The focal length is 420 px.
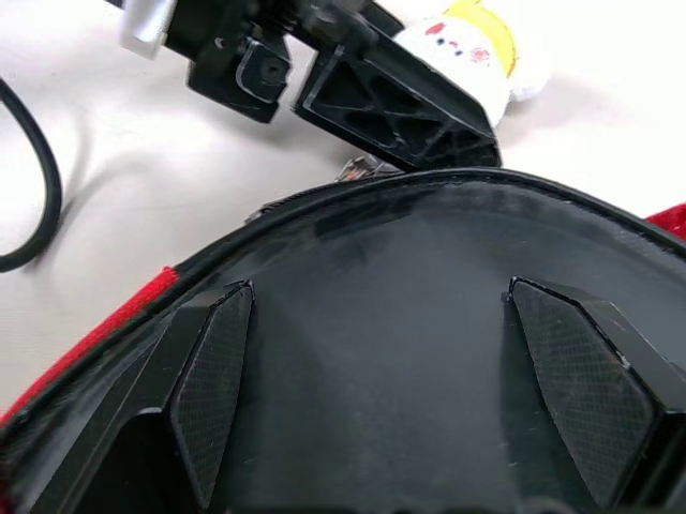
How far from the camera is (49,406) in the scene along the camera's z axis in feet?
0.270

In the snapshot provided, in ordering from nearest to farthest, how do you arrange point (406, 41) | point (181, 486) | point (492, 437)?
point (181, 486) < point (492, 437) < point (406, 41)

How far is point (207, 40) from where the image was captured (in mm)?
111

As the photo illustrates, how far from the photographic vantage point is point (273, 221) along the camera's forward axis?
109 mm

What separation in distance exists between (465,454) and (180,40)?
12.3 cm

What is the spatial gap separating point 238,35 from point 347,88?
32 mm

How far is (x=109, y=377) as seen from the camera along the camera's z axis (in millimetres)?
89

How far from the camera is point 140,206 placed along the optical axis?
0.467 ft

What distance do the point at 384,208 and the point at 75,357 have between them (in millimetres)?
81

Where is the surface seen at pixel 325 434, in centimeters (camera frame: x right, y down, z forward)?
(-0.3, 3.7, 8.8)

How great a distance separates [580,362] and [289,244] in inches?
2.74

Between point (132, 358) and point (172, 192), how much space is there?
0.067 metres

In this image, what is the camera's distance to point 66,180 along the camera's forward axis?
148mm

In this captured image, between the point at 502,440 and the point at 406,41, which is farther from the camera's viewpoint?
the point at 406,41

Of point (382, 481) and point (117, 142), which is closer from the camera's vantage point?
point (382, 481)

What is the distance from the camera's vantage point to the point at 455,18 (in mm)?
152

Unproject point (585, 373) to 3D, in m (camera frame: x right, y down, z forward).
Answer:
(0.043, 0.020, 0.073)

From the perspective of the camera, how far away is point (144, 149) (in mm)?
157

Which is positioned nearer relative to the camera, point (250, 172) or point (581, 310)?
point (581, 310)

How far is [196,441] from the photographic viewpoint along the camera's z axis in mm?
65

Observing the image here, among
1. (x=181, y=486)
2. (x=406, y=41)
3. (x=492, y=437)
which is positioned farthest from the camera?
(x=406, y=41)

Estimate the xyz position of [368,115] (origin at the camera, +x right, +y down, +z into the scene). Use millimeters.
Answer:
(9, -41, 122)

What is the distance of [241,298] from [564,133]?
14.7cm
